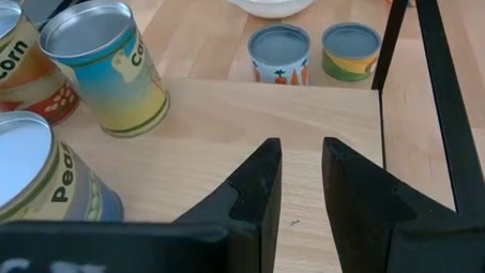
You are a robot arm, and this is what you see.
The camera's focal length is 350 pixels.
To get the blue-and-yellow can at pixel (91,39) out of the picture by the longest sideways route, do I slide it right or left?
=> right
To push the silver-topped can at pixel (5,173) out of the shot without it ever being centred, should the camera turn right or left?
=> right
